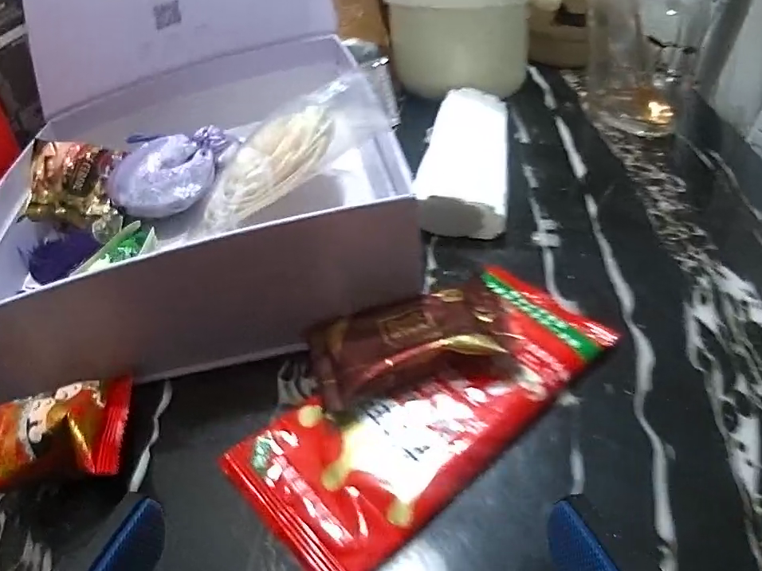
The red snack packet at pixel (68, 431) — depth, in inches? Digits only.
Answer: 5.6
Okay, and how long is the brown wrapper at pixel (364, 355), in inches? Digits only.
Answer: 2.6
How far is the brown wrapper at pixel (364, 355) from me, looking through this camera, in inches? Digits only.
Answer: 6.2
